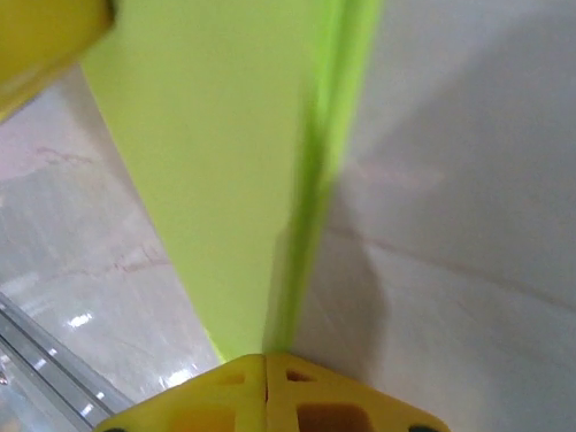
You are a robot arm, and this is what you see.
If I drew a straight line from the surface at <261, 340> to the paper at <220, 162>, how long would it be?
Straight line: 3.8 centimetres.
Which sits in front relative to the camera, the surface at <342, 180> or the surface at <261, 340>?
Going with the surface at <342, 180>.
How far away does the paper at <220, 162> sit from the point where this was shot?
Roughly 8.0 centimetres.
I want to know how far the surface at <222, 298> is from the camera.
Its depth is about 9.6 centimetres.
depth from camera for the surface at <214, 198>
Somewhere near 8.5 centimetres.
is the camera less than 30 centimetres away from the surface at <94, 215>
yes
Estimate how far from the lens the surface at <259, 64> is.
The surface at <259, 64> sits about 6.7 centimetres away.
what depth is the surface at <490, 417> at
It's about 6.5 centimetres away.
